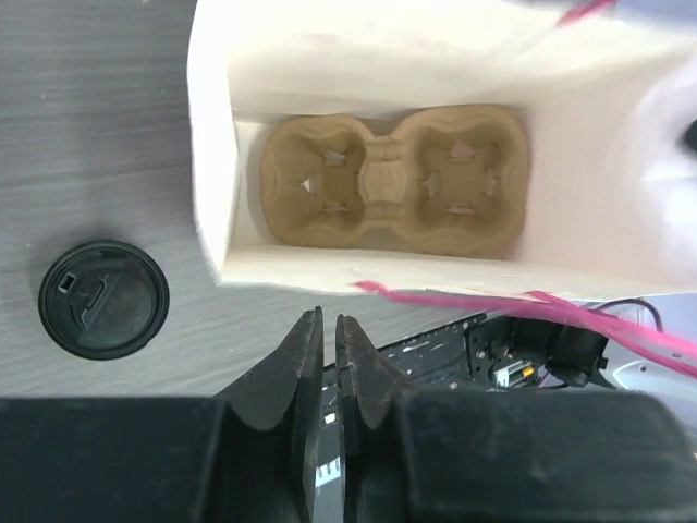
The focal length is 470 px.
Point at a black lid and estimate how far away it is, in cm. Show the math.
Position in the image: (102, 300)
Edges: (58, 345), (147, 256)
Apparent size = sqrt((147 - 58)^2 + (345 - 256)^2) = 126 px
Physical size ≈ 9.2 cm
Depth = focal length * physical size / apparent size = 470 * 9.2 / 126 = 34.3 cm
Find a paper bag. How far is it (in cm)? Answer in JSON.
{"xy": [606, 81], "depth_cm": 26.5}
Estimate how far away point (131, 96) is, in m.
0.40
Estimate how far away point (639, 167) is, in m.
0.26
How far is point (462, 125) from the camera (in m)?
0.32
